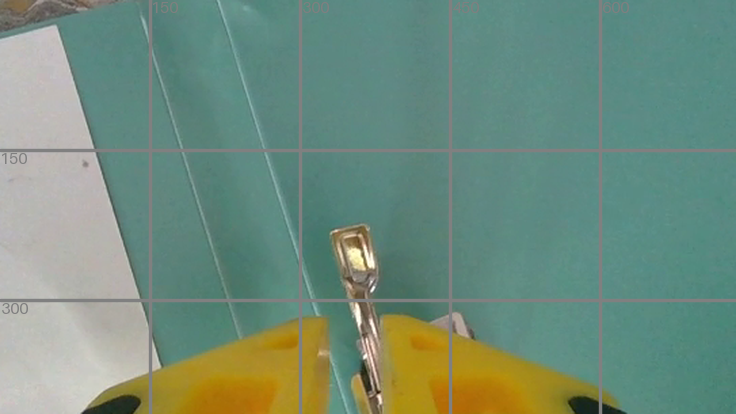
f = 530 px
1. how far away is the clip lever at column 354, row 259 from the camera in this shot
Approx. 0.135 m.
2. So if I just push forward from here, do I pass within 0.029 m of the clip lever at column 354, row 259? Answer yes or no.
Yes.
